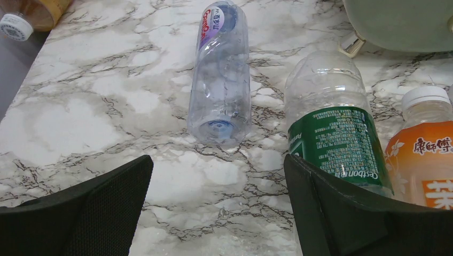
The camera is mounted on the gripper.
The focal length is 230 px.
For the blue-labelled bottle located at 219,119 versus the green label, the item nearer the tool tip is the blue-labelled bottle.
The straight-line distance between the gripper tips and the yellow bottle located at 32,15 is 0.359 m.
